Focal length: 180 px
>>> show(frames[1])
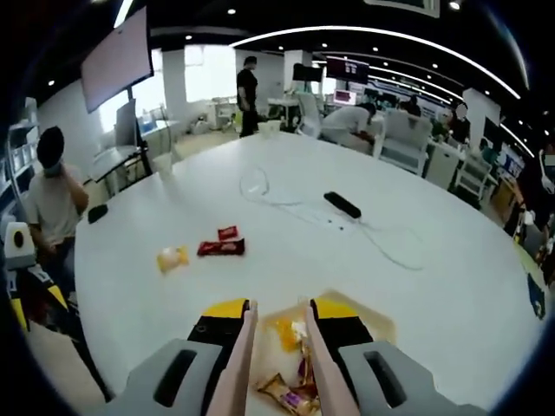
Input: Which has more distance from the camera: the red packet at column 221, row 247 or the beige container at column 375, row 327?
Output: the red packet
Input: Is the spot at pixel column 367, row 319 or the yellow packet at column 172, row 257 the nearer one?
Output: the spot at pixel column 367, row 319
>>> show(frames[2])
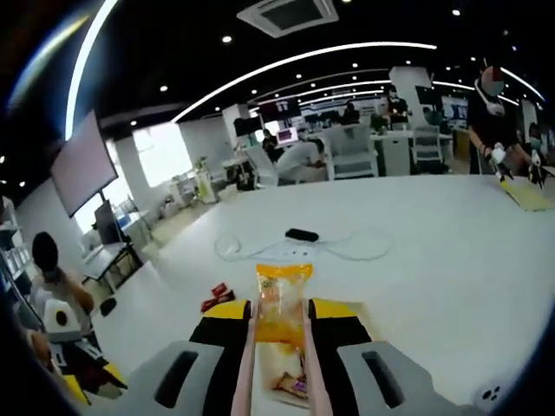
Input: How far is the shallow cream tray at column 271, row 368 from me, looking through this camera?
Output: 9.1 in
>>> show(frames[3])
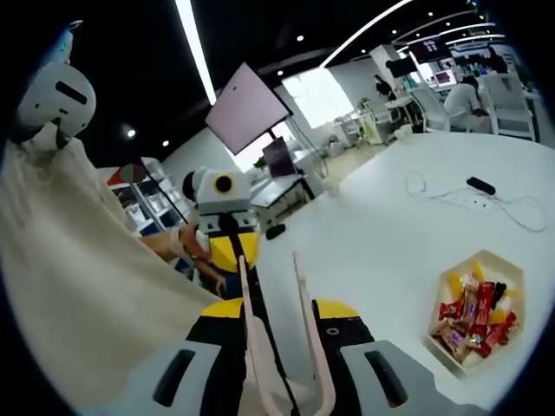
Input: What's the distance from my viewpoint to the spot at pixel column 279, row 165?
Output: 43.1 in
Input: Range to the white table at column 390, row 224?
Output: 17.6 in
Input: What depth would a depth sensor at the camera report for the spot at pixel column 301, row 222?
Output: 30.7 in
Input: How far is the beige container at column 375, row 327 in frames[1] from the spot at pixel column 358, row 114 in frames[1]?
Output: 80.3 in
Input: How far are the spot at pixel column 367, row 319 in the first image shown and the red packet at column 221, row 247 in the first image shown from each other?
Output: 11.2 in
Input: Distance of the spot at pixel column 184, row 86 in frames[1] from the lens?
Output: 132.5 in
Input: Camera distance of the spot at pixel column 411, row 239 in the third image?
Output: 14.1 in
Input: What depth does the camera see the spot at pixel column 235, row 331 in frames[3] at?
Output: 2.6 in
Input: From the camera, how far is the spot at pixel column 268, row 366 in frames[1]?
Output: 7.3 in
